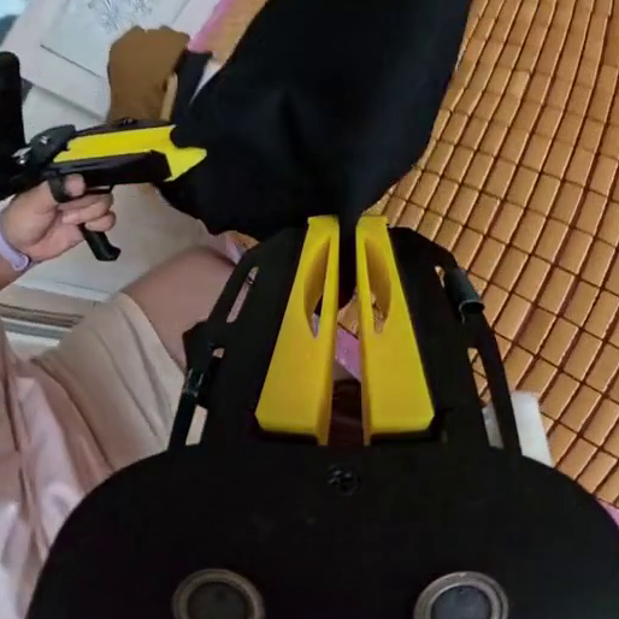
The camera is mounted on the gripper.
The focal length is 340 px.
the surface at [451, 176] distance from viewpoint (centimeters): 33.6
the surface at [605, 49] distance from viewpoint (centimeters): 21.1
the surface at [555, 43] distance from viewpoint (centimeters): 24.5
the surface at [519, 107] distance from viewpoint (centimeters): 28.3
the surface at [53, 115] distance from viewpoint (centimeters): 87.0
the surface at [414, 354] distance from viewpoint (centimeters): 7.3
